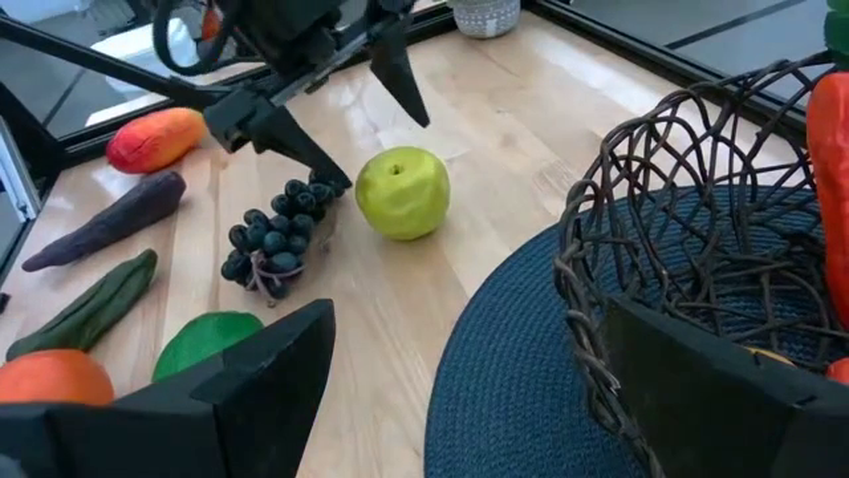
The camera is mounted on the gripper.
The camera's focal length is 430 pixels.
**If some code reports x(the lime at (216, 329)) > x(the pepper at (86, 319)) for this photo, which way across the image, right or left, does its x-axis run?**
right

**Which should a helper touch first if told to work through the objects from right to left in this photo, the lime or the pepper at (86, 319)?**
the lime

